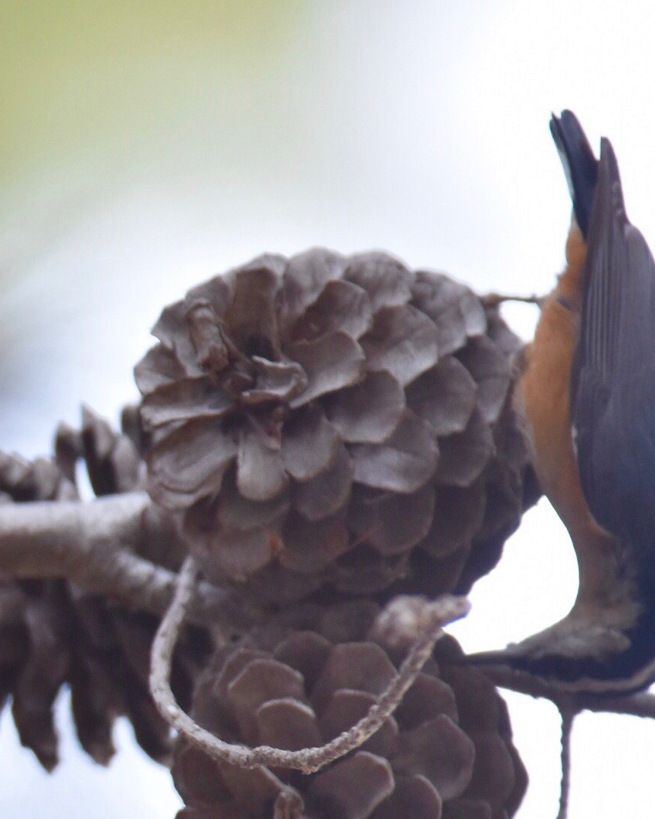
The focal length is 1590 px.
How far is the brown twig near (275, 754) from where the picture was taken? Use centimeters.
Approximately 23.3 cm.

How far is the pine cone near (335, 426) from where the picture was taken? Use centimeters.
Approximately 27.9 cm.

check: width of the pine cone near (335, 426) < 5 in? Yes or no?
Yes.

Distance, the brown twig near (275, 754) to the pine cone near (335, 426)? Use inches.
Approximately 2.6 in.

